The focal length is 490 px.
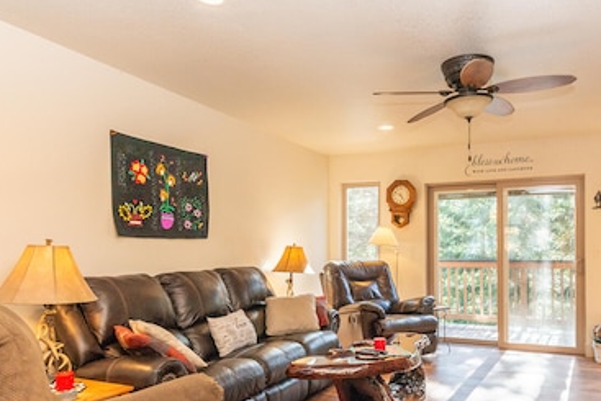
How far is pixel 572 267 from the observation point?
5.09 m

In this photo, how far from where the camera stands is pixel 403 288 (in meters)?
5.95

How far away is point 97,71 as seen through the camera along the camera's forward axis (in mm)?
3491

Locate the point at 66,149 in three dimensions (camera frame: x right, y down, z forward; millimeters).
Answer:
(-1426, -299, 3254)

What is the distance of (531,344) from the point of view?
5.19 m

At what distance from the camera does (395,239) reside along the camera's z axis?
581 cm

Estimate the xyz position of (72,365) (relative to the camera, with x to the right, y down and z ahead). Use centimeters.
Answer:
(-122, 90, 274)

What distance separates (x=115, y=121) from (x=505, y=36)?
260 cm

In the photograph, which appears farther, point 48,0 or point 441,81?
point 441,81

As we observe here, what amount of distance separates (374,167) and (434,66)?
304cm

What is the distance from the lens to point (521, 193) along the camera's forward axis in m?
5.39

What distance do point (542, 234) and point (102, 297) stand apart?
14.8ft

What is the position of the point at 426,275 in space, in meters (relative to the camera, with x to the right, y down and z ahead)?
(1.56, 0.93, 5.84)

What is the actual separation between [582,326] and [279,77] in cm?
413

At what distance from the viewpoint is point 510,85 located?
2.82 meters

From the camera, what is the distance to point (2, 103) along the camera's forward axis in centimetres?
293

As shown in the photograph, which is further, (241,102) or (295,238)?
(295,238)

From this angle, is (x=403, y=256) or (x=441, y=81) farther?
(x=403, y=256)

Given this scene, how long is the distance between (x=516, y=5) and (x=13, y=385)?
2570 mm

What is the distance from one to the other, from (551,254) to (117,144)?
449 centimetres

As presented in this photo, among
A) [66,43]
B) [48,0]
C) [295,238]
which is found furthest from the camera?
[295,238]

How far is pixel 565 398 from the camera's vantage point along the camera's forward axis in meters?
3.46

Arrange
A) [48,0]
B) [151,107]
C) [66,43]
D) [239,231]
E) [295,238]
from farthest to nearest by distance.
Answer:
1. [295,238]
2. [239,231]
3. [151,107]
4. [66,43]
5. [48,0]
